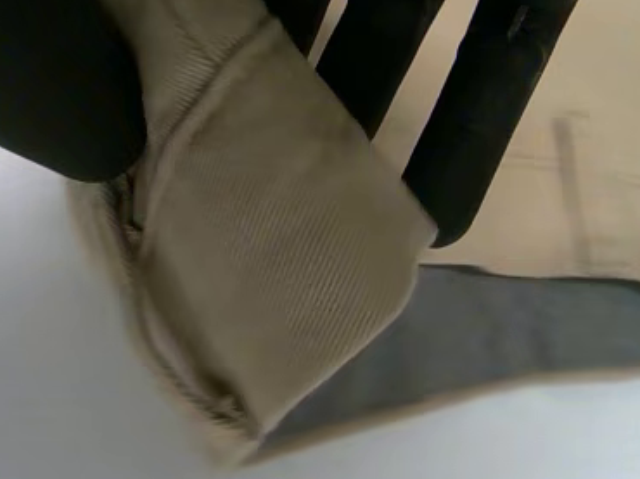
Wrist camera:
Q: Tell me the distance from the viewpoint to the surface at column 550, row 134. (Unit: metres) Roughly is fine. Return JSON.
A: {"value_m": 0.26}
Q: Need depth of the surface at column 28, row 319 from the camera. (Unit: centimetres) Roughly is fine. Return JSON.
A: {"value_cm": 19}
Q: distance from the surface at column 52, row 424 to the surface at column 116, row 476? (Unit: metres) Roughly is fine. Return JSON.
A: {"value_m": 0.02}
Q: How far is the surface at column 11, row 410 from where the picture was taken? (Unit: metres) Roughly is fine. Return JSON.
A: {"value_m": 0.18}
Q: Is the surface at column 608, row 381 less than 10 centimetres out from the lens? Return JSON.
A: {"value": false}
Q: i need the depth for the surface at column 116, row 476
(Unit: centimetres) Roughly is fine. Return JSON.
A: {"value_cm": 19}
